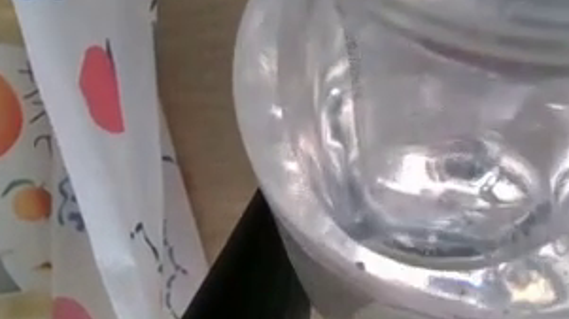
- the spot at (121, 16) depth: 0.21 m
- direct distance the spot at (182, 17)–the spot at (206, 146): 0.06 m
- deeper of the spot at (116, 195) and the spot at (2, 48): the spot at (2, 48)
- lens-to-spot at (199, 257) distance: 0.30 m
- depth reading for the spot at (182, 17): 0.31 m
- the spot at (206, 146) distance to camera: 0.31 m
